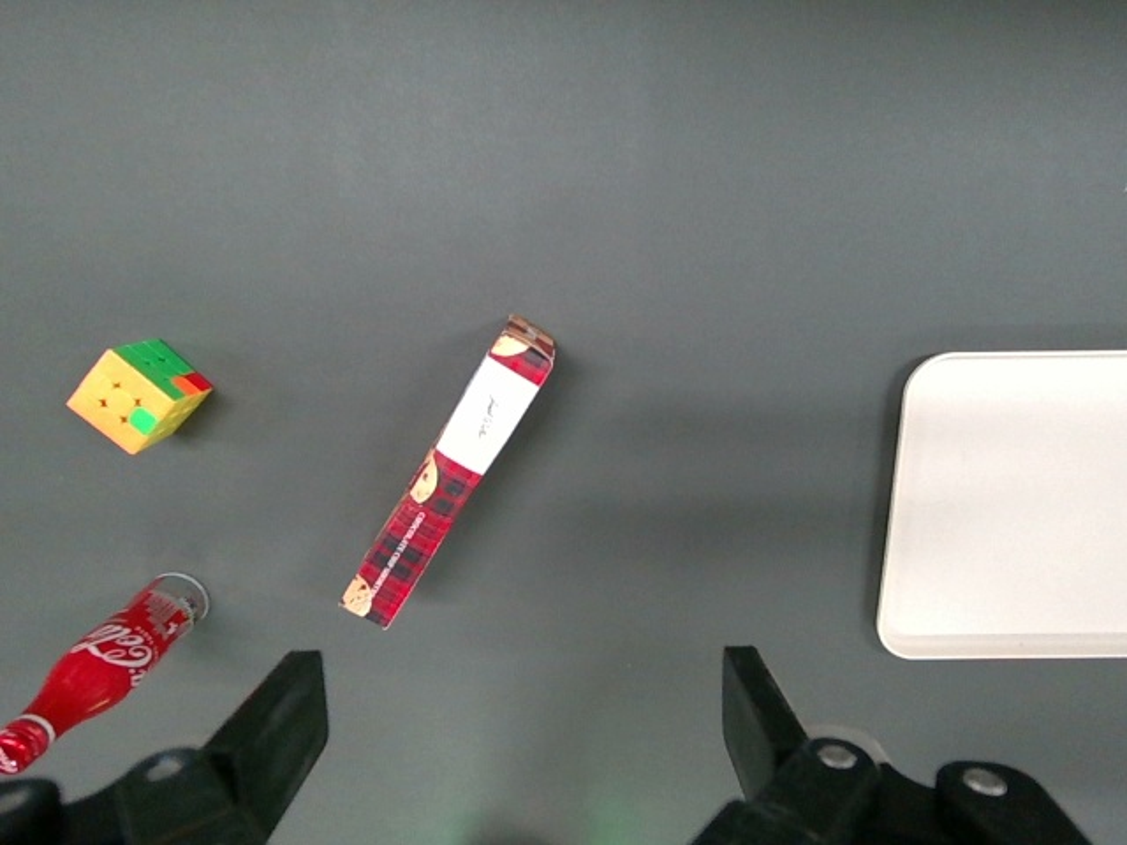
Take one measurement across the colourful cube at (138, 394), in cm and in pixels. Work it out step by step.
Actual size ≈ 7.7 cm
Opposite edges: (104, 433), (176, 352)
Size in the image = √((176 − 104)² + (433 − 352)²) = 108 px
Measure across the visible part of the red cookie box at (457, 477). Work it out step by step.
Actual size ≈ 3.9 cm
Opposite edges: (426, 458), (475, 489)
Size in the image = √((475 − 426)² + (489 − 458)²) = 58 px
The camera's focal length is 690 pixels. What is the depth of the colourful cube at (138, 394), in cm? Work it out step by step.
Distance from the camera = focal length × actual size ÷ size in the image = 690 × 7.7 ÷ 108 = 49.2 cm
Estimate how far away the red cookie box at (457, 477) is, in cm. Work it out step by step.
Distance from the camera = focal length × actual size ÷ size in the image = 690 × 3.9 ÷ 58 = 46.4 cm
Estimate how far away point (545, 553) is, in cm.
56.7
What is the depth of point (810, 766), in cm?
10.0
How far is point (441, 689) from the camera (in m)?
0.601
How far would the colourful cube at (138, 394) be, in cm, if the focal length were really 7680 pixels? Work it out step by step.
Distance from the camera = focal length × actual size ÷ size in the image = 7680 × 7.7 ÷ 108 = 547.6 cm
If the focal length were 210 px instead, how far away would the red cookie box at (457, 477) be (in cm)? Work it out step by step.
Distance from the camera = focal length × actual size ÷ size in the image = 210 × 3.9 ÷ 58 = 14.1 cm
